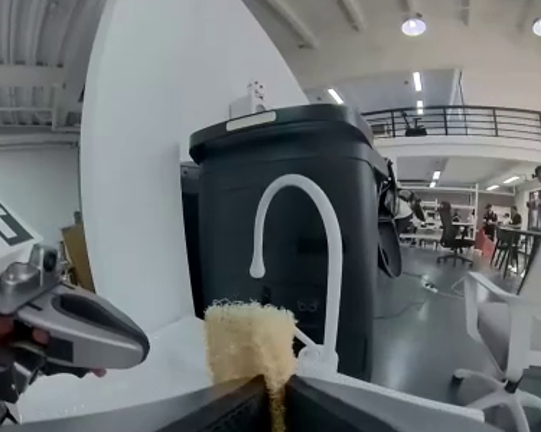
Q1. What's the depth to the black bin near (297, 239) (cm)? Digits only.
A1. 53.9

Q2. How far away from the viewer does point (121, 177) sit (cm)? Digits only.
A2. 48.6

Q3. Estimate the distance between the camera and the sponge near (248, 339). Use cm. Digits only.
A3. 9.8

